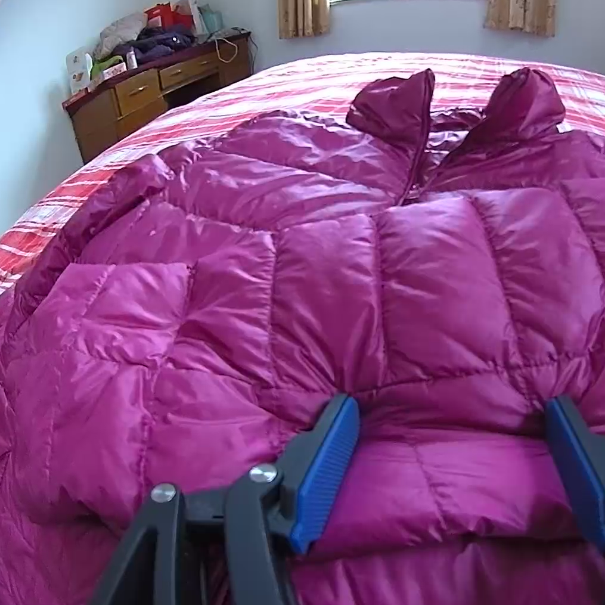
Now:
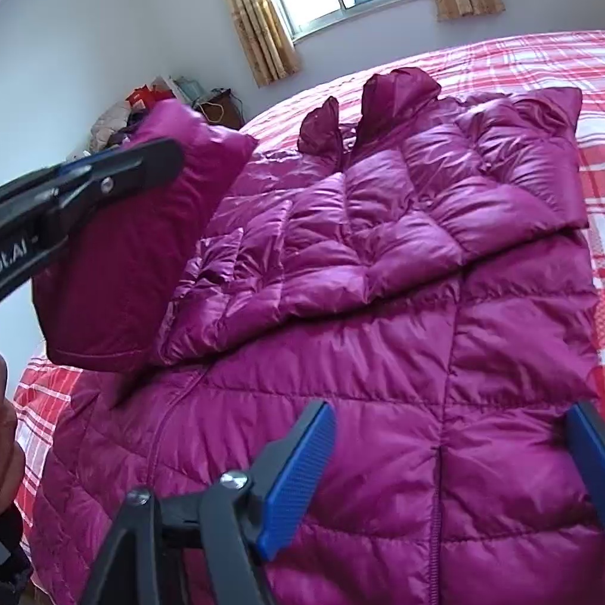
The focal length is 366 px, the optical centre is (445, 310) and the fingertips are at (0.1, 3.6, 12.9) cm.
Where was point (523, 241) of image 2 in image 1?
out of view
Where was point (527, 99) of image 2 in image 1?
out of view
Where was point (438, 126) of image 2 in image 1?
[603, 182]
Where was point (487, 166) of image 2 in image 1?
out of view
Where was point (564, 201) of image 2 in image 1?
out of view
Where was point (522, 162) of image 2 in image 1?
out of view
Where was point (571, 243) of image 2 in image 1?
out of view
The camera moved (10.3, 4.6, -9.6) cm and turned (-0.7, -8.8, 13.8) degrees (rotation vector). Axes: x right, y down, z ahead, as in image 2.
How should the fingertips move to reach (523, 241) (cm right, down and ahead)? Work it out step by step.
Same point in image 1: out of view, so can't triangulate
Depth by eye ≈ 15.9 cm
Right of the camera ≈ 3.5 cm
Down from the camera ≈ -3.1 cm
From the fingertips = (right, down, depth) - fingertips = (3.5, -3.1, 15.9) - (0.1, 3.6, 12.9) = (3.4, -6.7, 3.0) cm
Between the fingers? no
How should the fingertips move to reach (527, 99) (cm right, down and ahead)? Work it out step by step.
Same point in image 1: out of view, so can't triangulate
Depth by eye ≈ 23.4 cm
Right of the camera ≈ 6.1 cm
Down from the camera ≈ -15.6 cm
From the fingertips = (right, down, depth) - fingertips = (6.1, -15.6, 23.4) - (0.1, 3.6, 12.9) = (6.0, -19.2, 10.5) cm
Between the fingers? no
